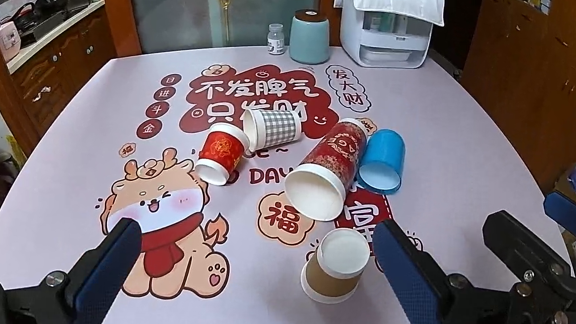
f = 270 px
What's the 3D distance the brown paper cup at column 333, row 270 to the teal canister at column 308, row 29? Close to 60.1 centimetres.
Check whether the small red cup at column 227, row 144 measures more than 2 centimetres from side to side. Write 1 for yes and 0 for no. 1
real length of the small red cup at column 227, row 144? I'd guess 9.8 centimetres.
Which lies at the greater depth: the blue cup at column 383, row 162 or the teal canister at column 308, row 29? That's the teal canister.
